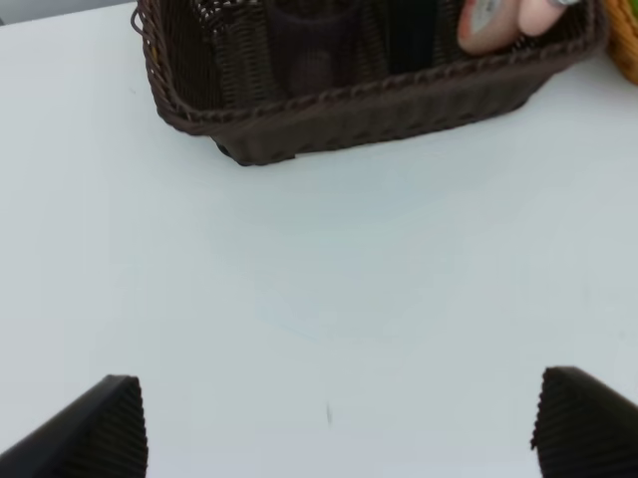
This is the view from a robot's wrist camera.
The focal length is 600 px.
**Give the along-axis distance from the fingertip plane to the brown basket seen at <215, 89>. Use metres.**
0.386

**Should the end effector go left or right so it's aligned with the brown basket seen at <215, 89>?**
left

